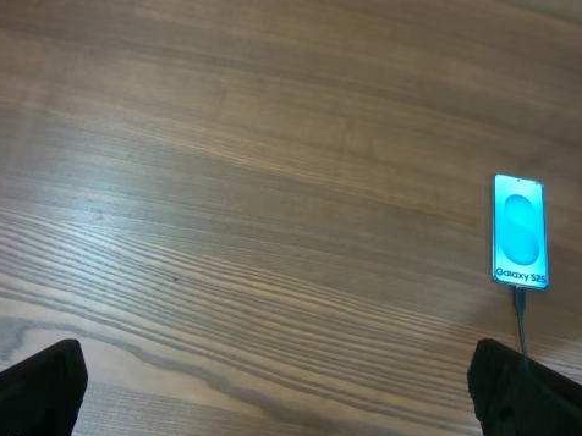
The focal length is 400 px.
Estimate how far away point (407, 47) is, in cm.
56.7
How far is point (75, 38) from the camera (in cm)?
51.2
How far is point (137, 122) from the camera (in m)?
0.487
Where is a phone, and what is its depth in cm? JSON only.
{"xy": [520, 263], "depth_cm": 48.9}
